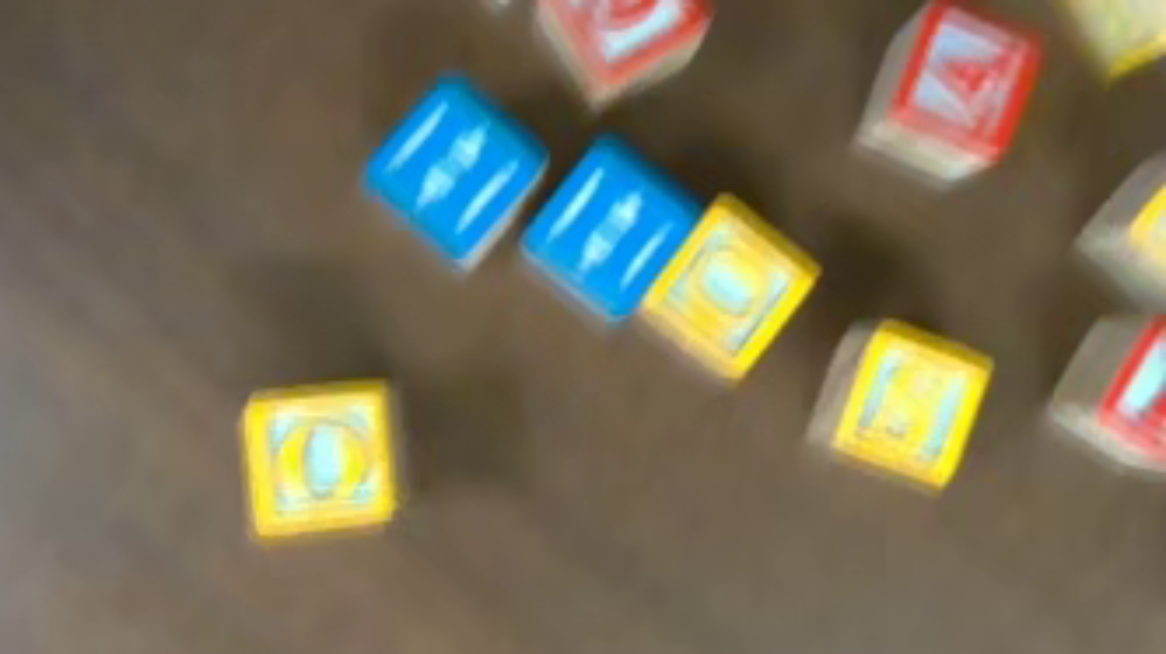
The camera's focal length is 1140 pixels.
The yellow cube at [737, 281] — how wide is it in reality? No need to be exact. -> 3 centimetres
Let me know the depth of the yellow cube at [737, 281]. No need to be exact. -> 27 centimetres
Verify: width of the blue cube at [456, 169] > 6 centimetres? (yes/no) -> no
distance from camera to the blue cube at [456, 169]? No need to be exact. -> 26 centimetres
